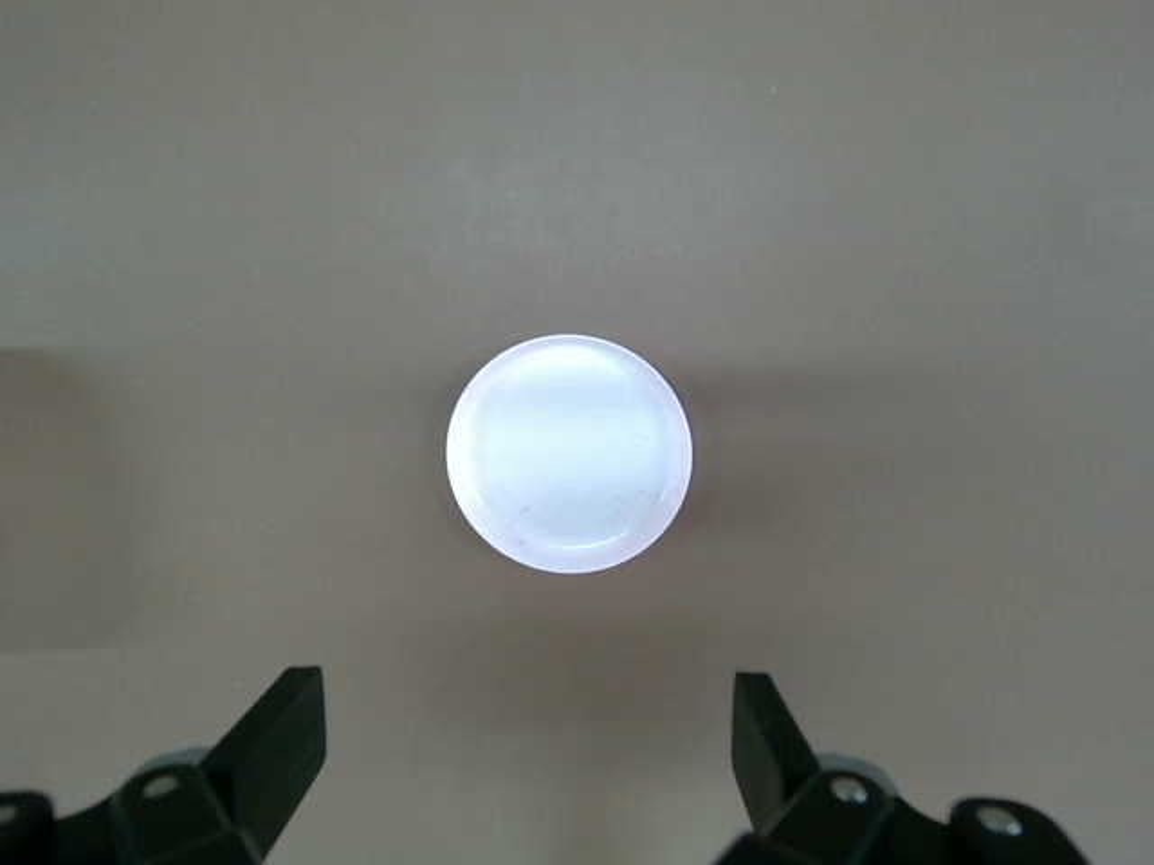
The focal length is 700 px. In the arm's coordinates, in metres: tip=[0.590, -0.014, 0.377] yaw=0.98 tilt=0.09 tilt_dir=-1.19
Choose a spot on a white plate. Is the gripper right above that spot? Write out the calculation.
White plate: pixel (567, 449)
Spot straight below the gripper: (586, 421)
Offset right in the picture ≈ -0.016 m
Offset up in the picture ≈ -0.021 m
Picture right, in the arm's axes = (cos(yaw), sin(yaw)) = (cos(0.98), sin(0.98)) = (0.557, 0.830)
Picture up, in the arm's axes = (-sin(yaw), cos(yaw)) = (-0.830, 0.557)
Move = offset right · picture right + offset up · picture up = -0.016 · (0.557, 0.830) + (-0.021) · (-0.830, 0.557) = (0.009, -0.025) m
New position = tip + move = (0.590, -0.014) + (0.009, -0.025) = (0.599, -0.039) m
Length of the move = √(0.009² + (-0.025)²) = 0.027 m
Lined up (within 0.02 m)? 0.027 ≥ 0.02, so no
